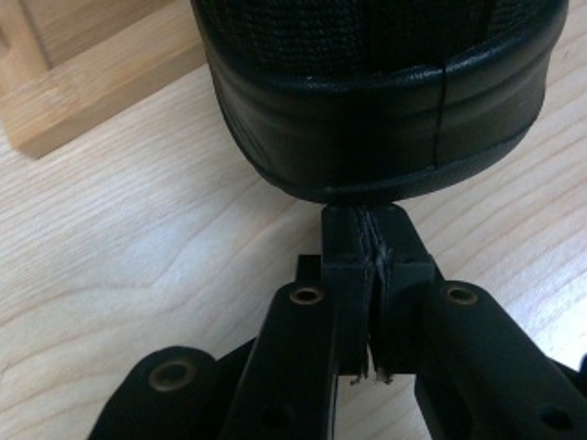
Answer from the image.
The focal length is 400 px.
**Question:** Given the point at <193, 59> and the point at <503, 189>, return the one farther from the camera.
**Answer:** point at <193, 59>

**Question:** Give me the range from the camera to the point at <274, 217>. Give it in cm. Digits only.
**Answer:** 12.5

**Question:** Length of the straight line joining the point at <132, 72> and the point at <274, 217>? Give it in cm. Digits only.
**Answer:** 6.7

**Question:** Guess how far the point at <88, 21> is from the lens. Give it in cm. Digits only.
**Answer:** 14.8

